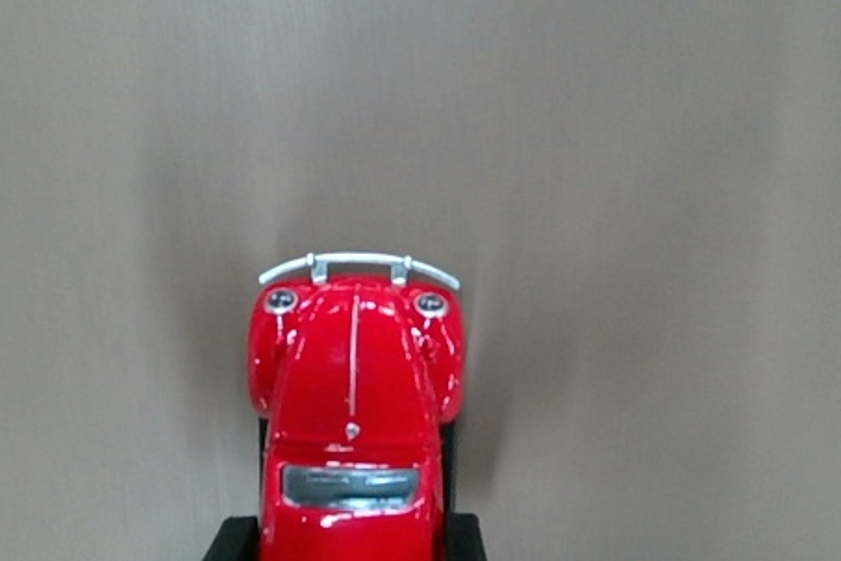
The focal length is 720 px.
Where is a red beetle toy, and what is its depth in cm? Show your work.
Location: (356, 358)
Opposite edges: (262, 486), (449, 486)
Apparent size = 449 - 262 = 187 px
Actual size ≈ 3.8 cm
Depth = focal length * actual size / apparent size = 720 * 3.8 / 187 = 14.6 cm
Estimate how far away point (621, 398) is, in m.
0.17
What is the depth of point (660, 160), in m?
0.16
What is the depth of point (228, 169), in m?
0.16
